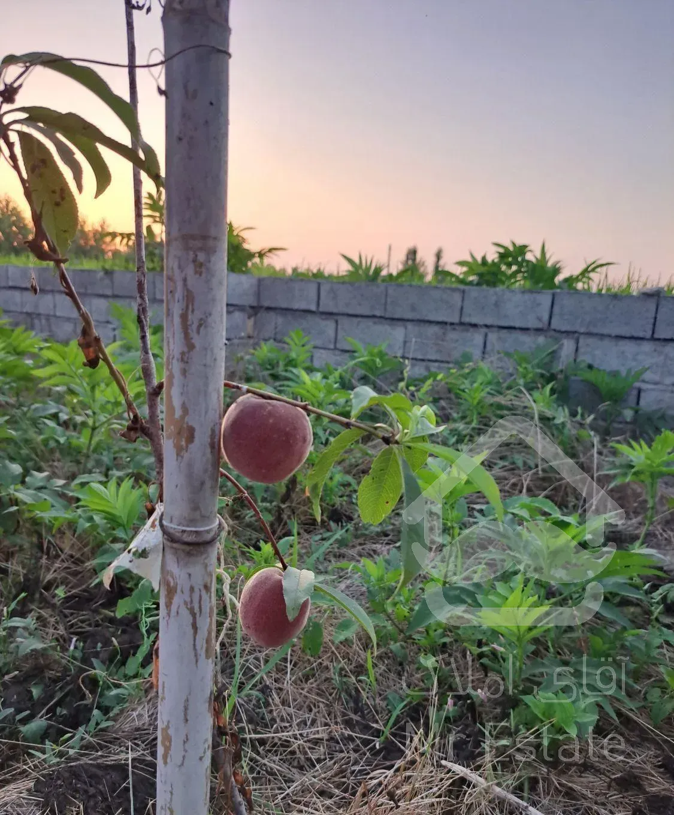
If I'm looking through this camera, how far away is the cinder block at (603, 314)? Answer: approx. 2644mm
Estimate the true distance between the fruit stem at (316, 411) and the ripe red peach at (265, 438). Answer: approx. 47mm
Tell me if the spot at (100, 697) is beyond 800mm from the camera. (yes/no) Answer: yes
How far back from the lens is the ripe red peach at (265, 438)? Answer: approx. 558mm
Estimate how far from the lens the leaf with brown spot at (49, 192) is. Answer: approx. 616mm
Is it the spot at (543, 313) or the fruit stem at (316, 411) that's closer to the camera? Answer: the fruit stem at (316, 411)
